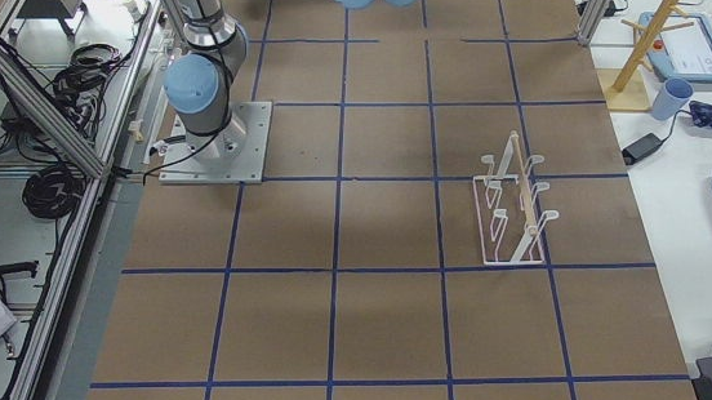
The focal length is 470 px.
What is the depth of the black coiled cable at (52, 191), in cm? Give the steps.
Endpoints: (40, 215), (64, 167)
Actual size ≈ 21.4 cm
Size in the image = √((64 − 40)² + (215 − 167)²) = 54 px
Distance from the camera = focal length × actual size ÷ size in the image = 470 × 21.4 ÷ 54 = 186.3 cm
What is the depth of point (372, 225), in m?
1.116
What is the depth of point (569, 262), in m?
1.062
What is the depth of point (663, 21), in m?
1.188
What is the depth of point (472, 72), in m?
1.351
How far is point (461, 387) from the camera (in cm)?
93.8
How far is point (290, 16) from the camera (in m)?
1.472
